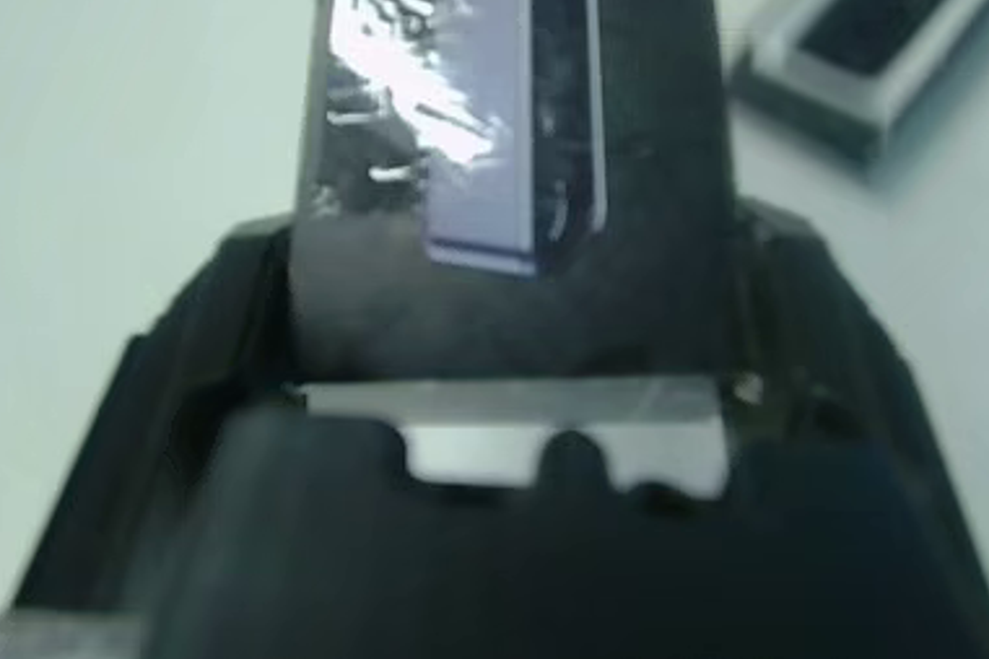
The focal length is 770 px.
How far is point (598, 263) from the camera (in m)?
0.09
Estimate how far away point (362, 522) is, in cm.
5.1
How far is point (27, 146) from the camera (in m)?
0.26
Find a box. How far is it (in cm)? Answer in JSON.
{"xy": [517, 198], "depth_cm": 9.6}
